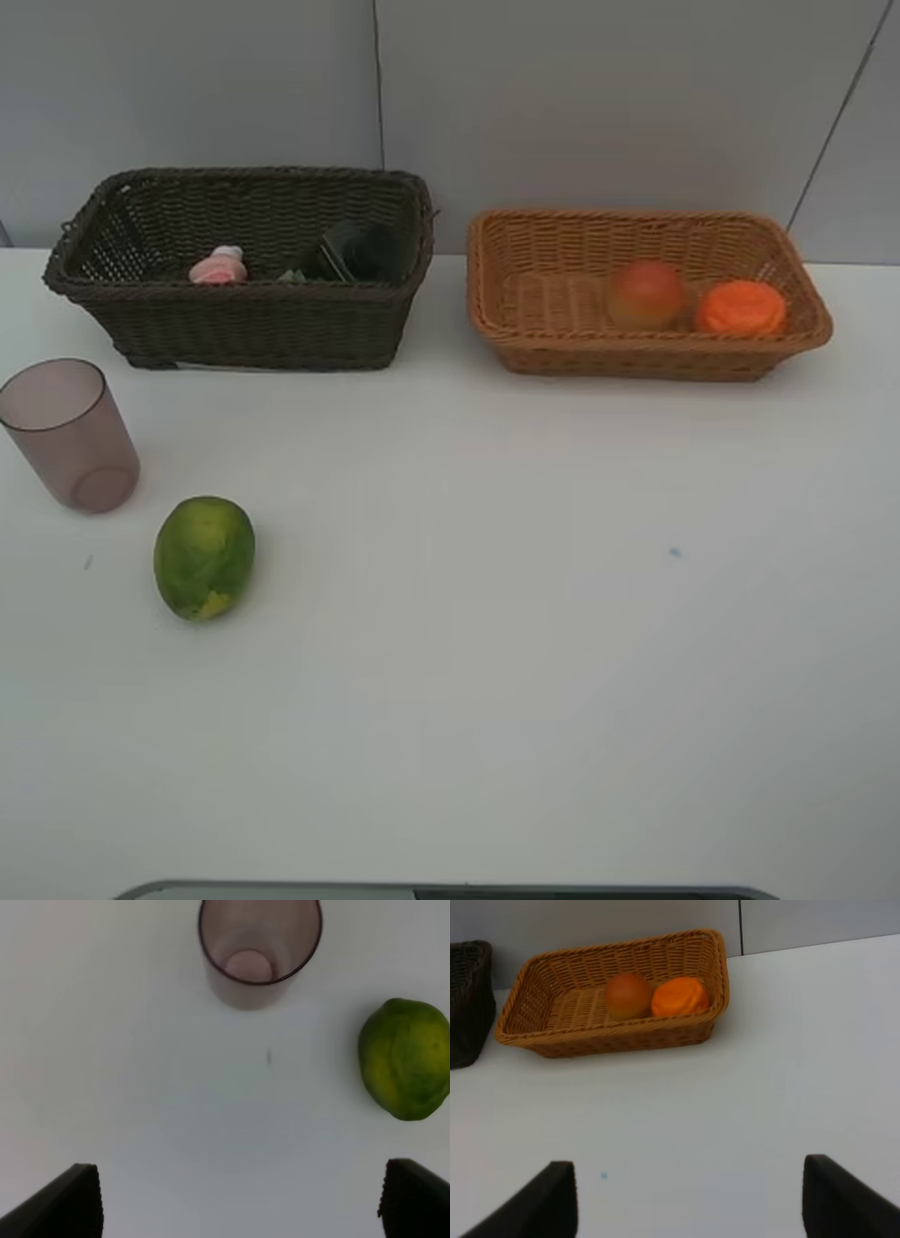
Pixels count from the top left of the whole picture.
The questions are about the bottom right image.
How far are the fingers' ends from the tan basket seen at [612, 1037]?
A) 65 centimetres B) 41 centimetres
Answer: B
